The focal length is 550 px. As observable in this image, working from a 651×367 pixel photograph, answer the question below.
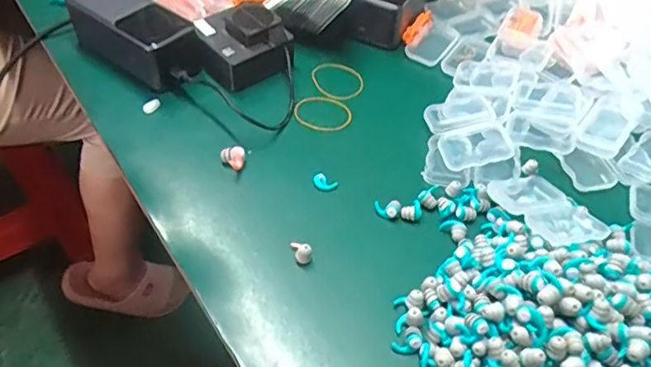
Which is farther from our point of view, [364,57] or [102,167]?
[102,167]

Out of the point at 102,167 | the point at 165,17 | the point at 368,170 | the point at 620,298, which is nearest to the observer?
the point at 620,298

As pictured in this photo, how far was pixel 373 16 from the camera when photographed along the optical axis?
0.54m

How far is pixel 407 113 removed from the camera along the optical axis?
482 millimetres

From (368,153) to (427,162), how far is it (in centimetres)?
4.9

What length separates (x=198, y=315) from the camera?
43.53 inches

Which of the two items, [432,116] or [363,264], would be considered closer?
[363,264]

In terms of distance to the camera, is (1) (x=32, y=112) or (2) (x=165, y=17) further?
(1) (x=32, y=112)

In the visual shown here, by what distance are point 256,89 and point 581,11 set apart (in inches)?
13.33

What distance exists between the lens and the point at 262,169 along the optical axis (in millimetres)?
447

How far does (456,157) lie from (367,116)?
9.1 cm

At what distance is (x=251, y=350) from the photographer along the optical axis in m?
0.34

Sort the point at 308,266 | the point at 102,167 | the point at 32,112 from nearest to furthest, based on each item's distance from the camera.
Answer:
the point at 308,266, the point at 32,112, the point at 102,167

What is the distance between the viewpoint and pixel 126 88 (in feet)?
1.62

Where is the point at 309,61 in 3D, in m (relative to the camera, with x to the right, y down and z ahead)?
(-0.015, -0.116, 0.528)

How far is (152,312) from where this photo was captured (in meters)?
1.12

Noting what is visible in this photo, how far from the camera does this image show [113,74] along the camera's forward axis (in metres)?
0.52

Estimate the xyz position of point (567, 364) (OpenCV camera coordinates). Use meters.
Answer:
(0.134, 0.101, 0.307)

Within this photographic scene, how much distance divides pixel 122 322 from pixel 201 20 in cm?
79.3

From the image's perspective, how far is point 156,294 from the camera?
1.09m

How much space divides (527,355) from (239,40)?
34.4 cm

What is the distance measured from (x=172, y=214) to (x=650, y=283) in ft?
1.07

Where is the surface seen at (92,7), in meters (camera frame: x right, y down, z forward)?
(-0.205, -0.156, 0.488)
